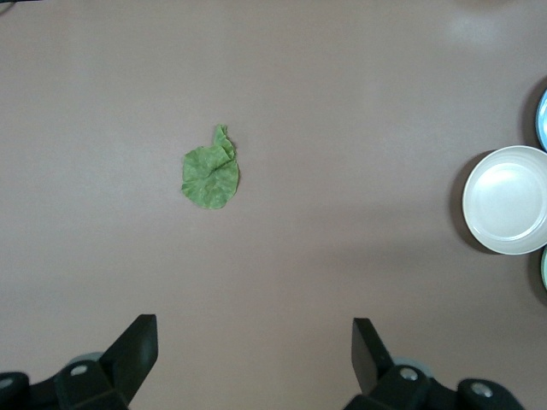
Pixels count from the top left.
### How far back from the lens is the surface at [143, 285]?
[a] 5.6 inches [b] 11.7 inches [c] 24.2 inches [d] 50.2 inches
[c]

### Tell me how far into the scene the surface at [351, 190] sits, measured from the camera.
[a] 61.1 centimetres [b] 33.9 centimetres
[a]

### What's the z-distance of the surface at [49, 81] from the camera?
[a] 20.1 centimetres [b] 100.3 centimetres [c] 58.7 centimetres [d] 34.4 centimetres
[c]

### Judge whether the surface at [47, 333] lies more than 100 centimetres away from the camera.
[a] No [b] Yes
[a]

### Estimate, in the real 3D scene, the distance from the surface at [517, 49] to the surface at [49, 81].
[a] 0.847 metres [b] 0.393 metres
[a]

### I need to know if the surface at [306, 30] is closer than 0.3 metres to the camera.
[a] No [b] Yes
[a]

